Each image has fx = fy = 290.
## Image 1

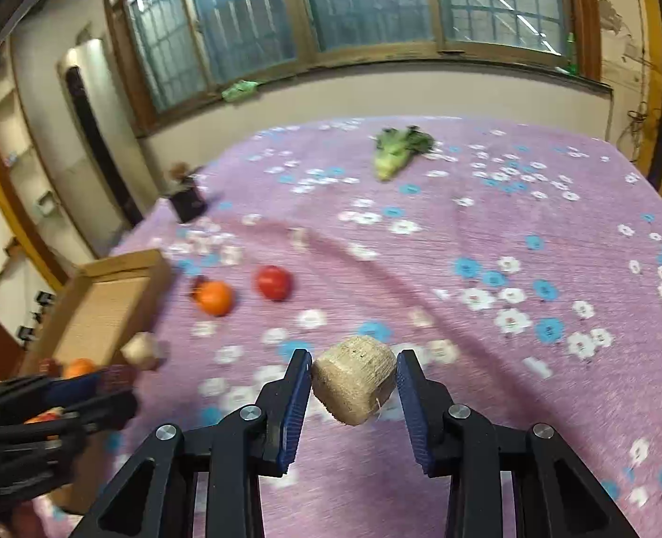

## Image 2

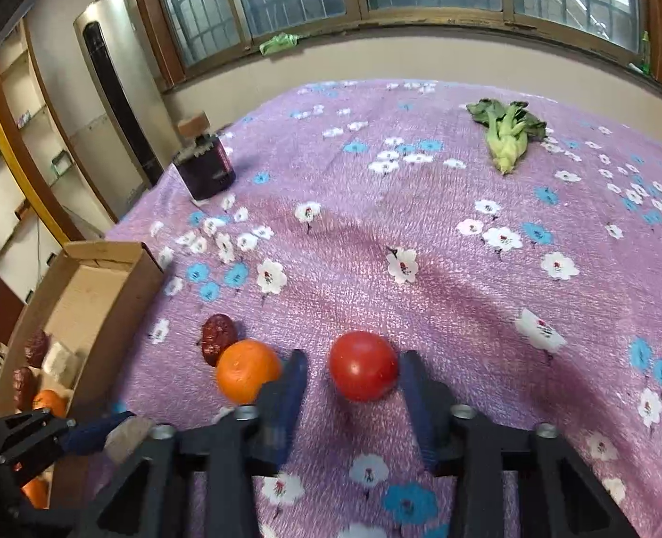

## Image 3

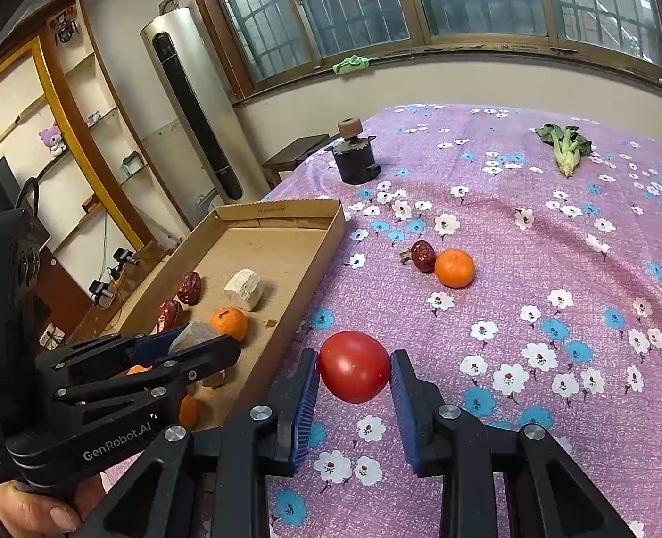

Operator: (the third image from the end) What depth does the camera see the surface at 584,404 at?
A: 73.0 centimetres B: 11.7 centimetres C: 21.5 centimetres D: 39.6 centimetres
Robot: B
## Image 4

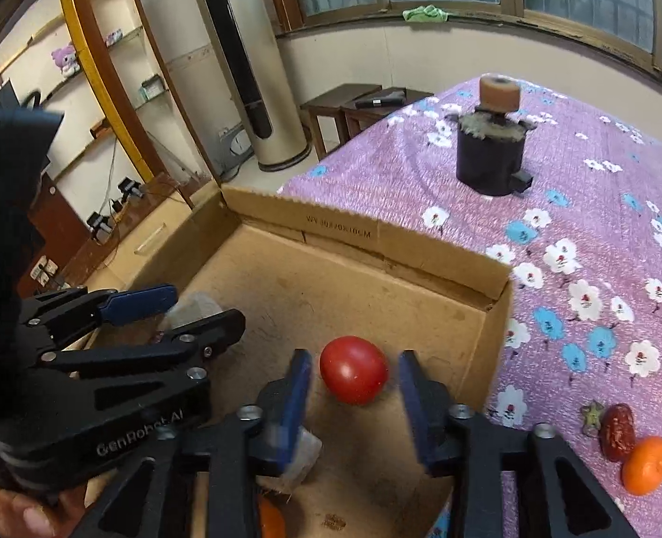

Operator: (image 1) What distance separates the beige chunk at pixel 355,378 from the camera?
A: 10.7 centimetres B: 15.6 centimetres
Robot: A
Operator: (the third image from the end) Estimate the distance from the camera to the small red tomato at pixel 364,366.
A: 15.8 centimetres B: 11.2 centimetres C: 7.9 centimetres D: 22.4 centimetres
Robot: B
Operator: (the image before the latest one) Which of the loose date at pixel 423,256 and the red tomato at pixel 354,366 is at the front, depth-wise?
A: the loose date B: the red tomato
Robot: B
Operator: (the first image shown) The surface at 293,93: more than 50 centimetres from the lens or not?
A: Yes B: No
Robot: A
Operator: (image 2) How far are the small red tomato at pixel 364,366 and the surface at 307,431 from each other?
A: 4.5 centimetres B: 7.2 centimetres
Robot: A
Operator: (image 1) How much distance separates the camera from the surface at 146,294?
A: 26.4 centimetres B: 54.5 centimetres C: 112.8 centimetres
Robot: A
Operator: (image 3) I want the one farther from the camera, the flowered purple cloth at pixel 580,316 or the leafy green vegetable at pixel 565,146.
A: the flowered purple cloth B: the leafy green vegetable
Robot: B
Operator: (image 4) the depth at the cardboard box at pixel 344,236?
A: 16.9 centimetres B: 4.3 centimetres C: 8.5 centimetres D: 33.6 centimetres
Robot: A
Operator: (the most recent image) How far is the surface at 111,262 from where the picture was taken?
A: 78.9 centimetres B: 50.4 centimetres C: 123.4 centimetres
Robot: C
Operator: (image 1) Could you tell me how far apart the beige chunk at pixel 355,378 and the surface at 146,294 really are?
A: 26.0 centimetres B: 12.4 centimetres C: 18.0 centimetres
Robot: A
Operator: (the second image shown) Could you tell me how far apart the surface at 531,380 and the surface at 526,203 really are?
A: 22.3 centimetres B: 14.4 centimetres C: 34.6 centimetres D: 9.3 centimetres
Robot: B
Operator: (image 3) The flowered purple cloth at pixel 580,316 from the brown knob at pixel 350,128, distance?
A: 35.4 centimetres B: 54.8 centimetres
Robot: A
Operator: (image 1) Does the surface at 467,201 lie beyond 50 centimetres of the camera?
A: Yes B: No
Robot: B
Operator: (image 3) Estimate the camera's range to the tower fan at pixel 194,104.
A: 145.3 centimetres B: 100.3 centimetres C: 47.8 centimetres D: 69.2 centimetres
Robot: A
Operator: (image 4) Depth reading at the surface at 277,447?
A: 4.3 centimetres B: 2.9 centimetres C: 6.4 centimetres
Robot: C
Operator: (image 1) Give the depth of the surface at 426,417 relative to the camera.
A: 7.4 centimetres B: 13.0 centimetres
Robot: A
